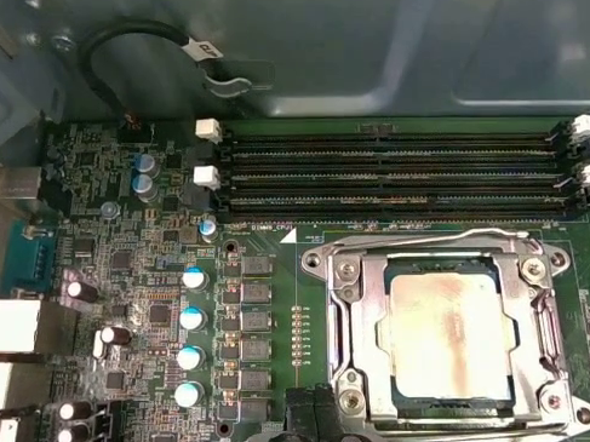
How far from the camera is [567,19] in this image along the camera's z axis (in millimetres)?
153

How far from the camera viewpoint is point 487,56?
0.559ft

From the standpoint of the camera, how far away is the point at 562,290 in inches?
7.21

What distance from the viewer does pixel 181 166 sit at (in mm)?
199

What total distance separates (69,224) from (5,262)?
27 mm

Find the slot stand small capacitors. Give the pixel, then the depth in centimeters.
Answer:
(193, 319), 17.2 centimeters

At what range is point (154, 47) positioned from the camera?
0.530 ft

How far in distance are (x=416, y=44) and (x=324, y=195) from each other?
65 millimetres

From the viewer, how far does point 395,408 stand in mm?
164

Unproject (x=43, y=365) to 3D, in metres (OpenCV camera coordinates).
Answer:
(-0.089, 0.051, 0.166)

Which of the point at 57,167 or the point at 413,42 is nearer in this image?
the point at 413,42

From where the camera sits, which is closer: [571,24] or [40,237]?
[571,24]

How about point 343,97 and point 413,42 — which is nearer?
point 413,42

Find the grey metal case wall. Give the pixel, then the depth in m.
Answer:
[383,10], 0.150 m

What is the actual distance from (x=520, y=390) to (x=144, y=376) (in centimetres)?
13.2

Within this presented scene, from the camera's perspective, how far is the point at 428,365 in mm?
168

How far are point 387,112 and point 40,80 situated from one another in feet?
0.433

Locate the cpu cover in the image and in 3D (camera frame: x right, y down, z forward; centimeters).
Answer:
[538,323], at (8.7, 3.7, 17.4)

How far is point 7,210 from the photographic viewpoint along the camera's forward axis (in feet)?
0.575

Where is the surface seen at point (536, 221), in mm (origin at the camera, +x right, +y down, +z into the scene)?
(95, 0, 191)
